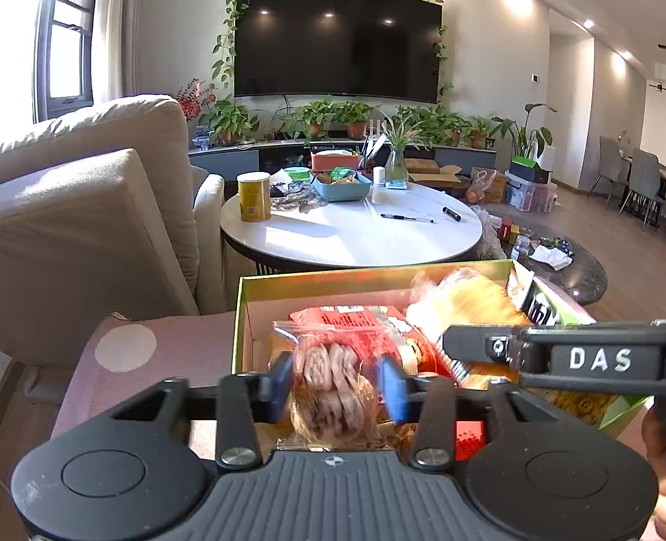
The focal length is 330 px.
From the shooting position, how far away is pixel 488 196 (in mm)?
2434

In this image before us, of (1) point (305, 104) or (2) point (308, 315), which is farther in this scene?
(1) point (305, 104)

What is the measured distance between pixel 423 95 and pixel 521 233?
1.86 metres

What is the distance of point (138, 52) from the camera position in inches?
65.08

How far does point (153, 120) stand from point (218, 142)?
1.90 metres

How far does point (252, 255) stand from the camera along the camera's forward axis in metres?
0.72

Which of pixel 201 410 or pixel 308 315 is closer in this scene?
pixel 201 410

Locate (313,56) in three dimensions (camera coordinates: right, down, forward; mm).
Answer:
(-142, -1545, 2029)

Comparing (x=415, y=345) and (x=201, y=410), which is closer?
(x=201, y=410)

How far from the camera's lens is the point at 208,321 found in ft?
1.07

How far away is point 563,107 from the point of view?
112.98 inches

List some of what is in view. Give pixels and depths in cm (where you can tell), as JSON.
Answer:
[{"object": "green-rimmed box", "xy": [316, 280], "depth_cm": 28.1}, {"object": "round white bench", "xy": [352, 234], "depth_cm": 77.9}, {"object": "pink cushion", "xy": [157, 353], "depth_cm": 27.7}, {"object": "blurred orange packet", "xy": [462, 306]}]

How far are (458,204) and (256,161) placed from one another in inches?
60.75

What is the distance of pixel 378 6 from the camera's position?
1.91m

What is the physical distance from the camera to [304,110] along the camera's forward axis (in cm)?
215.1

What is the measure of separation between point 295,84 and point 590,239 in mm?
2582

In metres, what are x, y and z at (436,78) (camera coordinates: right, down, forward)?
(0.848, -1.591, 2.312)

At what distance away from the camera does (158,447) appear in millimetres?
56
